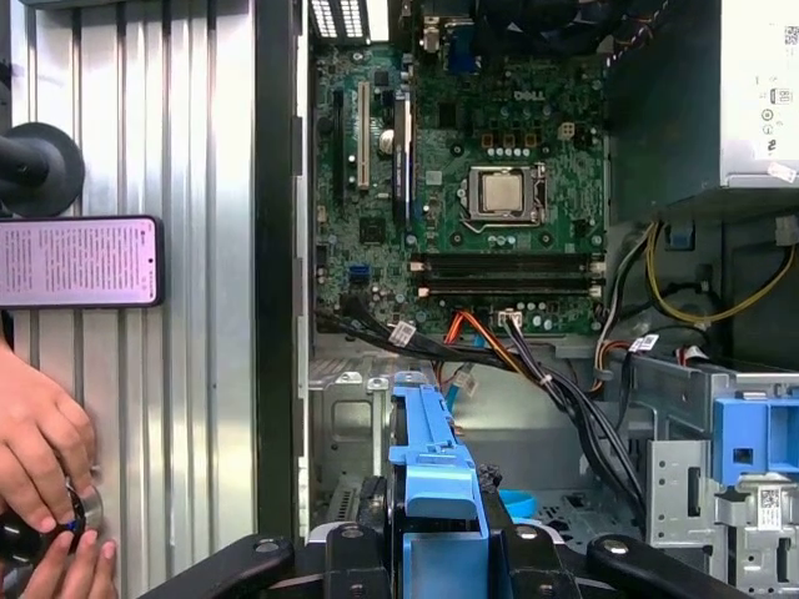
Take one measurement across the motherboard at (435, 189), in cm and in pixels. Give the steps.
True span ≈ 24.4 cm
Edges: (316, 188), (604, 191)
Span in pixels = √((604 − 316)² + (191 − 188)²) = 288 px
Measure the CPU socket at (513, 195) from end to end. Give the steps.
True span ≈ 6.4 cm
Edges: (468, 195), (544, 195)
Span in pixels = 544 − 468 = 76 px
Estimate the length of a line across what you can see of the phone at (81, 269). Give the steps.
True span ≈ 7.8 cm
Edges: (81, 218), (82, 308)
Span in pixels = √((82 − 81)² + (308 − 218)²) = 90 px
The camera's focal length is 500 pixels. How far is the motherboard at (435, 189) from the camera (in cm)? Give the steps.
Depth = focal length × true span ÷ span in pixels = 500 × 24.4 ÷ 288 = 42.4 cm
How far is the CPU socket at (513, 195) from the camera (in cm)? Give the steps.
Depth = focal length × true span ÷ span in pixels = 500 × 6.4 ÷ 76 = 42.1 cm
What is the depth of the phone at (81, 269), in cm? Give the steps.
Depth = focal length × true span ÷ span in pixels = 500 × 7.8 ÷ 90 = 43.3 cm
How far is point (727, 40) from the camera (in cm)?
27.4
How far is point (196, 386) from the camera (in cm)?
43.6
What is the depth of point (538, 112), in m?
0.415
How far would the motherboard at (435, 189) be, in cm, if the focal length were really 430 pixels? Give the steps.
Depth = focal length × true span ÷ span in pixels = 430 × 24.4 ÷ 288 = 36.4 cm
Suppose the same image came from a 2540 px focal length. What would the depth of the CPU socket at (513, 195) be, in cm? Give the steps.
Depth = focal length × true span ÷ span in pixels = 2540 × 6.4 ÷ 76 = 213.9 cm
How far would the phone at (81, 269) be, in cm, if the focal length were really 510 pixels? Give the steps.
Depth = focal length × true span ÷ span in pixels = 510 × 7.8 ÷ 90 = 44.2 cm
